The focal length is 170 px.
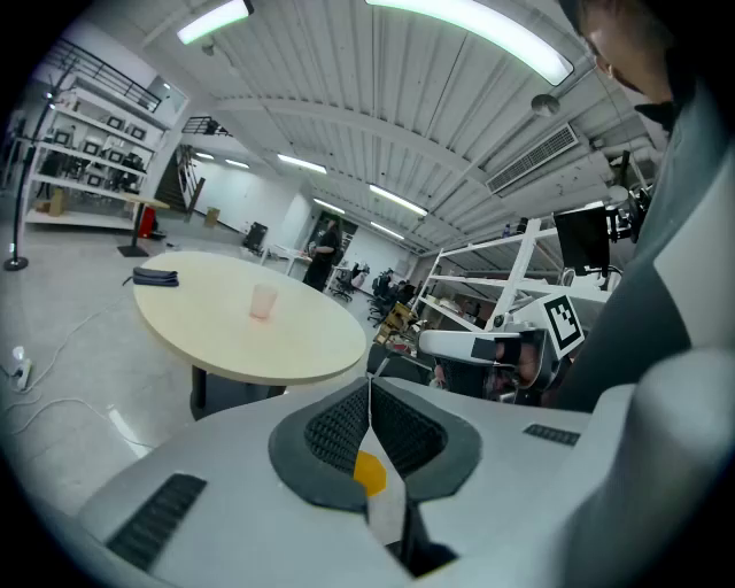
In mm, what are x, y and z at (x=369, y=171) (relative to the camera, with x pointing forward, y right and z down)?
(3355, 5, -2644)

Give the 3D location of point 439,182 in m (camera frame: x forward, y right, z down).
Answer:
(2.784, 1.304, -2.054)

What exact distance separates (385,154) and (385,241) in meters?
2.785

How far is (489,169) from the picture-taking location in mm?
1891

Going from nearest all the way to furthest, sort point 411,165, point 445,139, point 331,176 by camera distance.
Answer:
point 445,139 < point 411,165 < point 331,176

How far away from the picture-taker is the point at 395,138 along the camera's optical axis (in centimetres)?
205.1

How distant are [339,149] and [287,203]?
2546 mm

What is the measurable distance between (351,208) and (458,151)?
3831mm

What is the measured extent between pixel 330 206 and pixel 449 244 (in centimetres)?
391.6

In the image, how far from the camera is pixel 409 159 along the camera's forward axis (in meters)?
2.539

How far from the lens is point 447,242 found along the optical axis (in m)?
4.854

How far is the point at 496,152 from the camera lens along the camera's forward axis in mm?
1575

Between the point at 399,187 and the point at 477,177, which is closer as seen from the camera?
the point at 477,177

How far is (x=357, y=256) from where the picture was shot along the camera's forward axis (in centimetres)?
540.0

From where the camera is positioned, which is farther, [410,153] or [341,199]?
[341,199]

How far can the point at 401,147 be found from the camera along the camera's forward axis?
2345 mm

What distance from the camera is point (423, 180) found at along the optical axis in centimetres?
296.3
